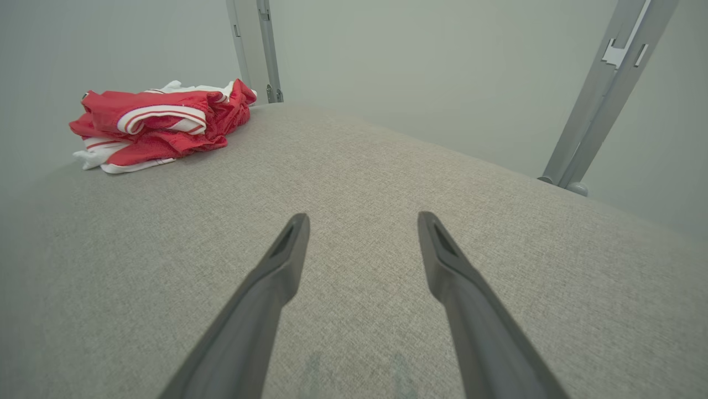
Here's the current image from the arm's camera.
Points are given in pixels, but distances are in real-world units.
Distance (the point at (612, 332), the point at (514, 251)): 7.6 centimetres
camera depth of the point at (523, 241): 22.7 centimetres
depth separation the point at (514, 251) to the point at (50, 219): 5.7 centimetres
extra depth of the point at (128, 244) over the point at (612, 332): 7.4 centimetres
d(the point at (57, 312), the point at (650, 19)): 78.7 centimetres
more remote of the point at (57, 312) and the point at (650, 19): the point at (650, 19)
